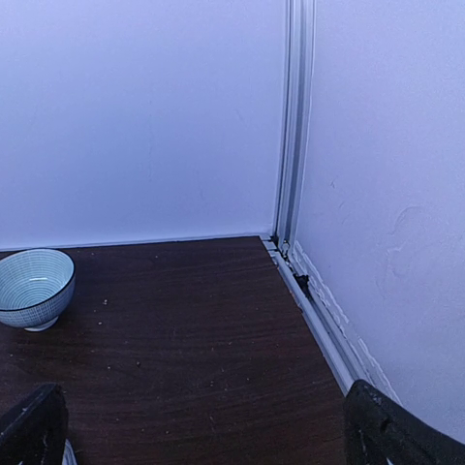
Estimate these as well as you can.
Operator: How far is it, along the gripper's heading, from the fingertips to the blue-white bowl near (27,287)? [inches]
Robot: ~8.9 inches
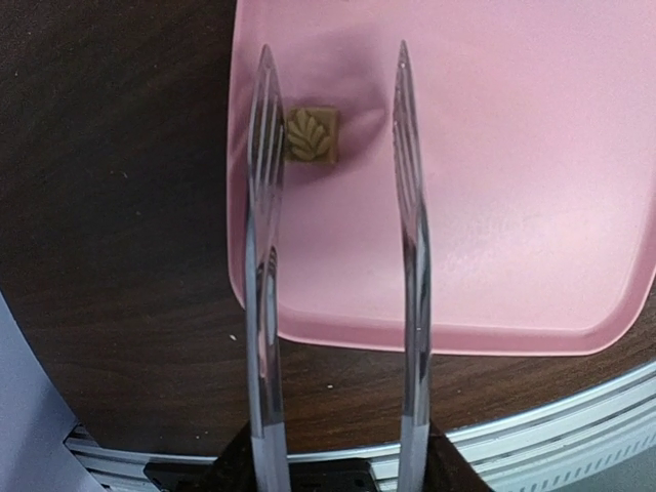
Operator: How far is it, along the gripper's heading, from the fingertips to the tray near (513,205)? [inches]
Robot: ~2.9 inches
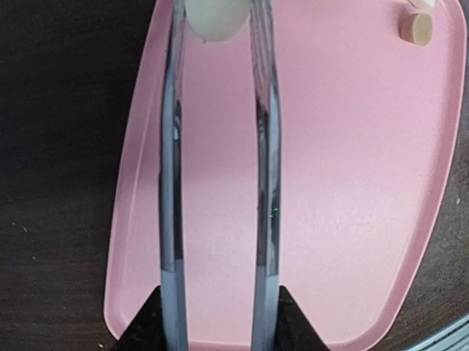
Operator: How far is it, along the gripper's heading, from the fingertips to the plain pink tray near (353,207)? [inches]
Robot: ~3.5 inches
